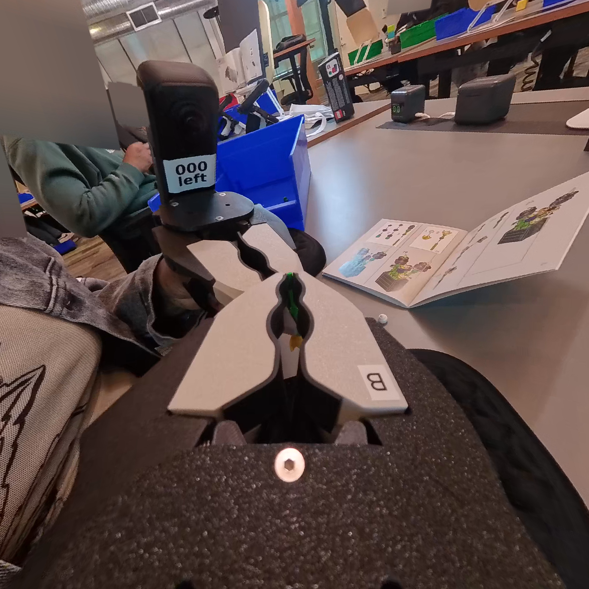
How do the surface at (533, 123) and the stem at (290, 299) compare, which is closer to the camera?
stem at (290, 299)
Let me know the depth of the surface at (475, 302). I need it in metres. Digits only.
0.197
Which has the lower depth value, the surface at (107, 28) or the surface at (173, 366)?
surface at (173, 366)
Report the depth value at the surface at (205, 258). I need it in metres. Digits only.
0.158
